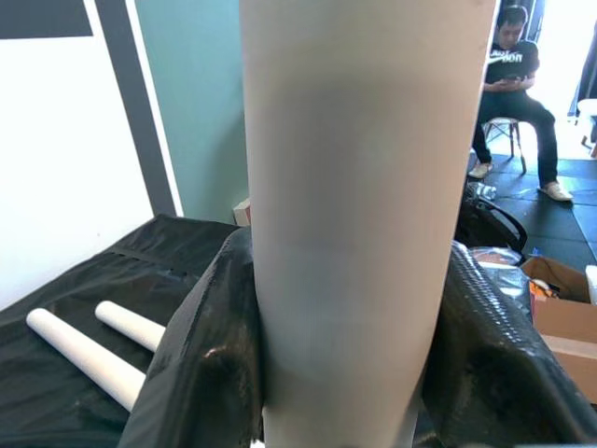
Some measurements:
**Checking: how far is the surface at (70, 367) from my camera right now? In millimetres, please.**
450 millimetres, roughly.

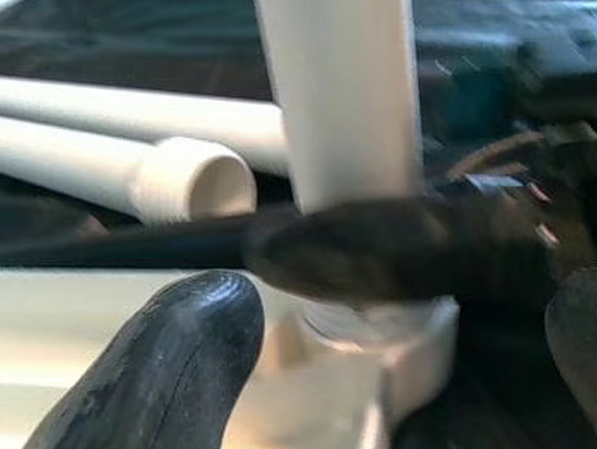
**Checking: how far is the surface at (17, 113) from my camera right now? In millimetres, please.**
463 millimetres, roughly.

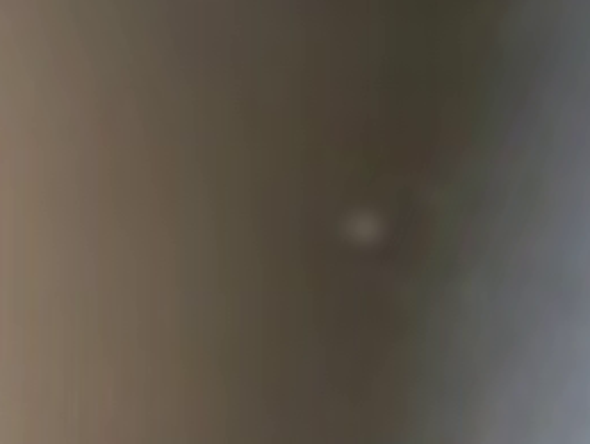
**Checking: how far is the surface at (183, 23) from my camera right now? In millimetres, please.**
45 millimetres, roughly.

